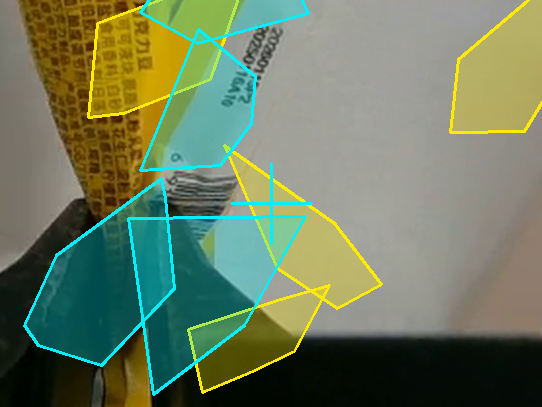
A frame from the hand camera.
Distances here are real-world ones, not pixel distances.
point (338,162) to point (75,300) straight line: 17.9 centimeters
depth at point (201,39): 12.4 centimeters
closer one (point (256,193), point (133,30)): point (133,30)
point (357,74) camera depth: 26.5 centimeters
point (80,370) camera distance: 11.3 centimeters
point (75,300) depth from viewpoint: 10.1 centimeters
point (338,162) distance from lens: 27.1 centimeters
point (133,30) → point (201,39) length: 1.2 centimeters
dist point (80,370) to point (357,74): 17.6 centimeters
